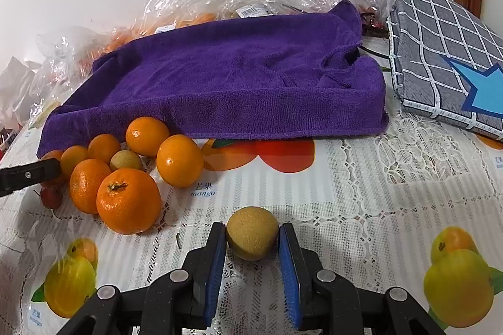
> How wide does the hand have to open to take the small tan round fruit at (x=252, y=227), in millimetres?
approx. 24 mm
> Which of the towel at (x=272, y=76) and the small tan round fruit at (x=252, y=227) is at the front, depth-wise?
the small tan round fruit
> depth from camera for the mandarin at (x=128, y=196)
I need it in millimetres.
approx. 121 mm
